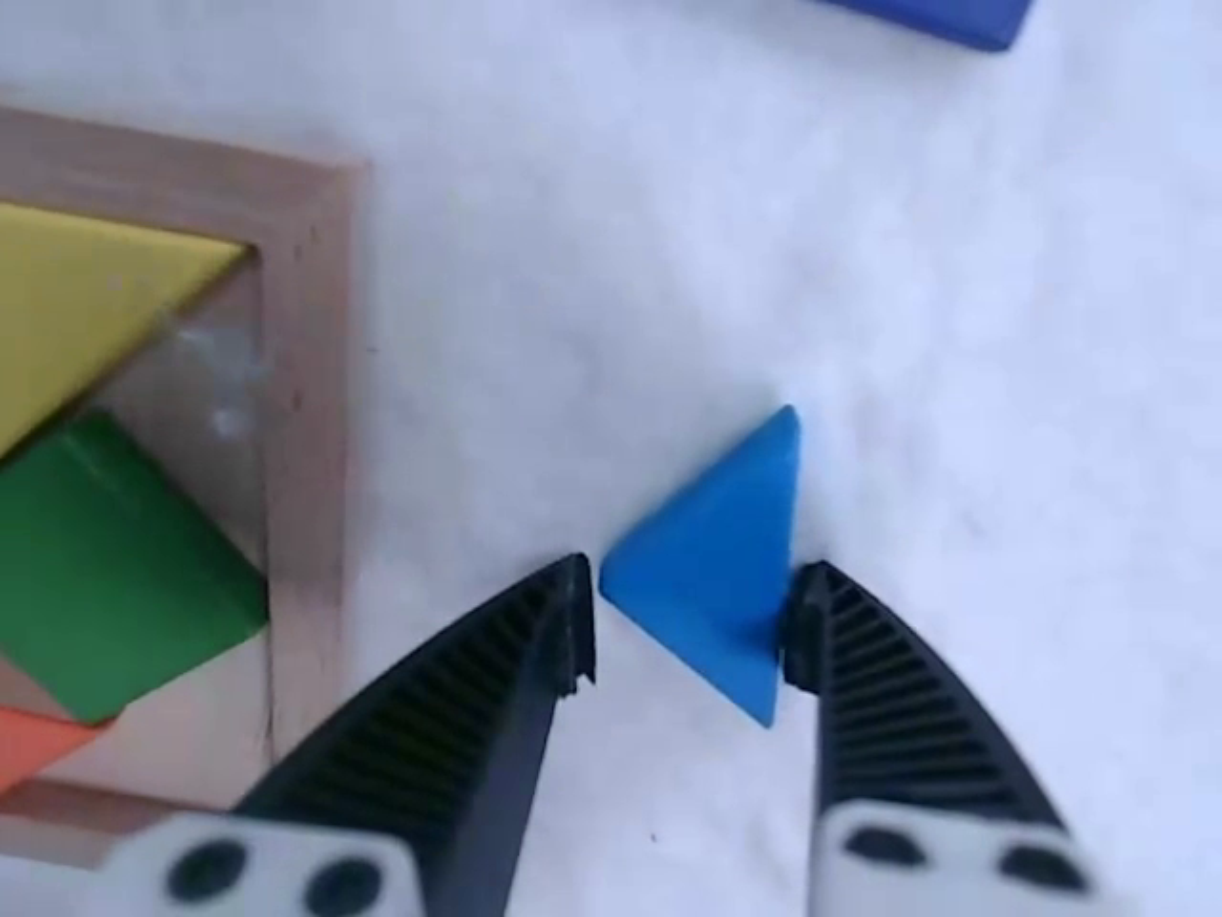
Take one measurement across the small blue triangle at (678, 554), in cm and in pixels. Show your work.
Actual size ≈ 2.4 cm
Edge pixels: (612, 547), (790, 567)
Size in pixels = √((790 − 612)² + (567 − 547)²) = 179 px
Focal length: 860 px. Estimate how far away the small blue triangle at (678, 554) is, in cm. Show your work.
Depth = focal length × actual size / size in pixels = 860 × 2.4 / 179 = 11.5 cm
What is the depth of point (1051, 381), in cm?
10.7
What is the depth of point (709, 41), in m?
0.092
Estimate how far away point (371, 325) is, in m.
0.109
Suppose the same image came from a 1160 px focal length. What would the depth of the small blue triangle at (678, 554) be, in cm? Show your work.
Depth = focal length × actual size / size in pixels = 1160 × 2.4 / 179 = 15.6 cm
